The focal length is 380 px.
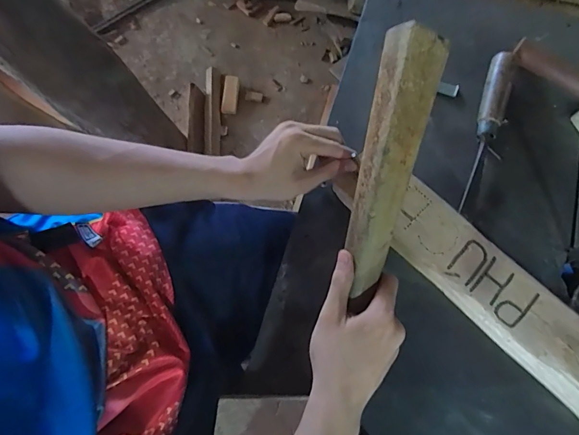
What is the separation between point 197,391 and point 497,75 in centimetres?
53.0

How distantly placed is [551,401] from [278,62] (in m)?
1.301

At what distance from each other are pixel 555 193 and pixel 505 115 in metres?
0.116

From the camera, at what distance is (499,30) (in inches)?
20.93

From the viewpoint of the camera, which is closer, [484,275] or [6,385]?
[6,385]

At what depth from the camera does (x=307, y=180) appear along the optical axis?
41.5 cm

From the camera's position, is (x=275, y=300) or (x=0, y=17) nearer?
(x=275, y=300)

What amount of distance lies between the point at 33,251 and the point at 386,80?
37.3 cm

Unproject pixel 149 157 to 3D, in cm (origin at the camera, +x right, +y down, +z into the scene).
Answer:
(-14.5, -6.3, 40.1)

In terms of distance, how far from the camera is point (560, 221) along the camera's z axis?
0.448 meters

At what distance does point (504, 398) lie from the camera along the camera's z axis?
383mm

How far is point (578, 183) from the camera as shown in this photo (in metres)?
0.460

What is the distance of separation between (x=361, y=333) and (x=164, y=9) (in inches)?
59.78

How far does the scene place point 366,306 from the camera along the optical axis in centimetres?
35.3

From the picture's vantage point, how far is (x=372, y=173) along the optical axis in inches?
13.83

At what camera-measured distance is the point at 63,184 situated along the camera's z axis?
37.9 cm

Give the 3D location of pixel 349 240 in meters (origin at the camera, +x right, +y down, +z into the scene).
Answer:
(0.059, 0.022, 0.367)

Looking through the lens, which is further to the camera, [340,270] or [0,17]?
[0,17]

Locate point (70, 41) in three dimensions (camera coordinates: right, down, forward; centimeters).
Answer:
(-44.9, -36.1, 80.2)

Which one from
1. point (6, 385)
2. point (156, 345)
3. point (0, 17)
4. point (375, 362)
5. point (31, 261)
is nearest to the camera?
point (6, 385)

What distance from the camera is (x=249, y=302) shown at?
0.481 m

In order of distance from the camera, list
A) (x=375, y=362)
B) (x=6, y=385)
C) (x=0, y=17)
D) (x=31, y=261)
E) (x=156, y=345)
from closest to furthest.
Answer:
(x=6, y=385) < (x=375, y=362) < (x=31, y=261) < (x=156, y=345) < (x=0, y=17)

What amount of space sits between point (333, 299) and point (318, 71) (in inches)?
46.38
